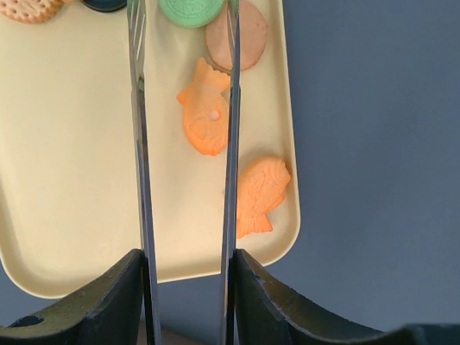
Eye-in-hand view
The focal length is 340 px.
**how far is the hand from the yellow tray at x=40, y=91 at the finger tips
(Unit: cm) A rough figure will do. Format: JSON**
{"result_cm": 17}

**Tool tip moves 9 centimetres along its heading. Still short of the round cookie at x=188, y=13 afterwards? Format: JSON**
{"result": true}

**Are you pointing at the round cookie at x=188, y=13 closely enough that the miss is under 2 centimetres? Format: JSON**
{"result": false}

